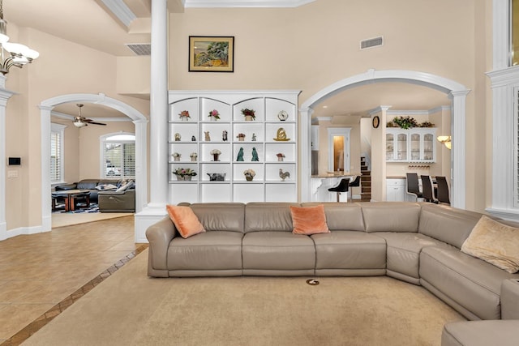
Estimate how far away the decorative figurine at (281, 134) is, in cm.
528.1
